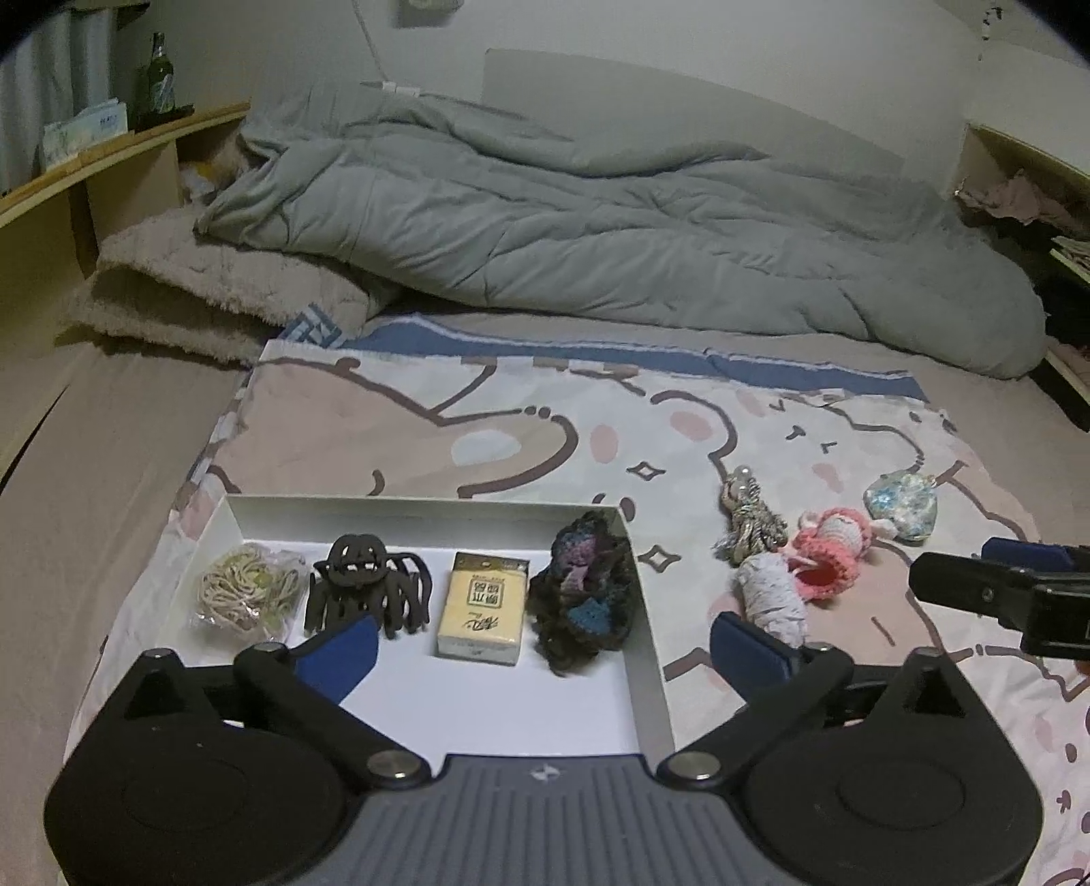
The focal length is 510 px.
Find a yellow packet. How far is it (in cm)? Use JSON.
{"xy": [486, 605], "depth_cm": 32.9}
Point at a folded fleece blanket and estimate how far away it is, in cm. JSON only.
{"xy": [219, 300], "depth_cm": 50.1}
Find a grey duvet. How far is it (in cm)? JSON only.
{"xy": [614, 225], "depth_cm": 72.0}
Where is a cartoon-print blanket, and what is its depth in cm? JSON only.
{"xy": [518, 422], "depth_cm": 50.1}
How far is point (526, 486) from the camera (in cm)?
45.0
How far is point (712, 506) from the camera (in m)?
0.45
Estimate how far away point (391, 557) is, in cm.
34.1
